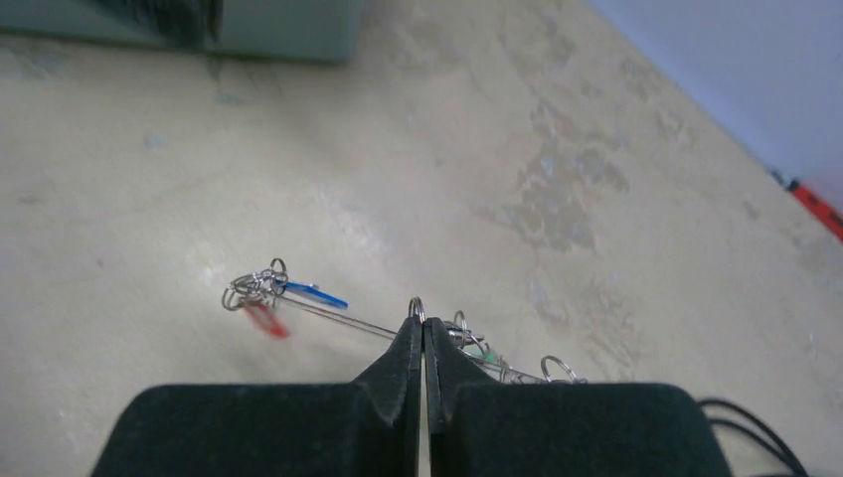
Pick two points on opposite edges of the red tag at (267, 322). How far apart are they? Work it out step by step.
Real size ~ 3.1 cm
Edges: (253, 304), (280, 338)
Size in the image = sqrt((280 - 253)**2 + (338 - 304)**2) = 43 px
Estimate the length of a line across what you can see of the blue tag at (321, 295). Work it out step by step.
Real size ~ 4.6 cm
Edges: (286, 283), (347, 305)
Size in the image = sqrt((347 - 286)**2 + (305 - 283)**2) = 65 px
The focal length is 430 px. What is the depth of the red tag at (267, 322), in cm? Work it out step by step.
Distance = focal length * real size / size in the image = 430 * 3.1 / 43 = 31.0 cm
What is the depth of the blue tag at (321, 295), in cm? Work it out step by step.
Distance = focal length * real size / size in the image = 430 * 4.6 / 65 = 30.4 cm
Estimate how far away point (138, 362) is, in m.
0.272
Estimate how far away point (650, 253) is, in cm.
40.3
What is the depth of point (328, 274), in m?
0.324
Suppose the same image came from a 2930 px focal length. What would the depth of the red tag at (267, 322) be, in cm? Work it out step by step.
Distance = focal length * real size / size in the image = 2930 * 3.1 / 43 = 211.2 cm
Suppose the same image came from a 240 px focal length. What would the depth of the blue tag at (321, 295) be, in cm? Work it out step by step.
Distance = focal length * real size / size in the image = 240 * 4.6 / 65 = 17.0 cm
